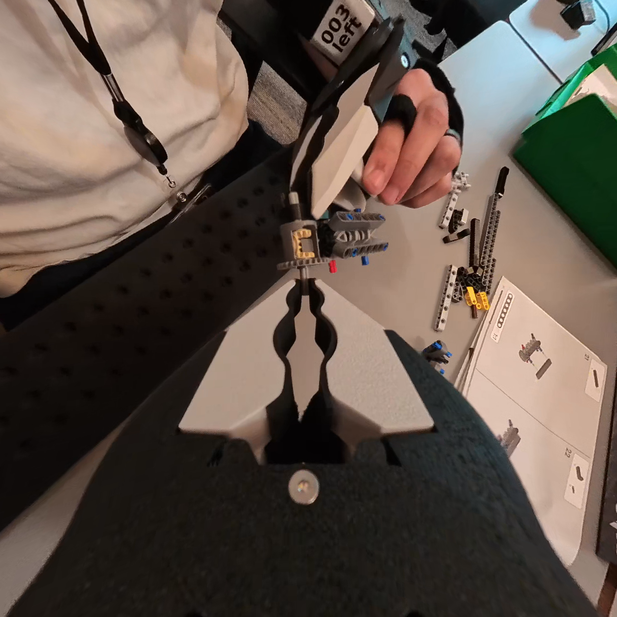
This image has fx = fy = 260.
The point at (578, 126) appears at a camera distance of 12.7 inches.
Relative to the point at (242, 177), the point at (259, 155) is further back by 4.9 inches.
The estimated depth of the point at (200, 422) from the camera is 2.6 inches.
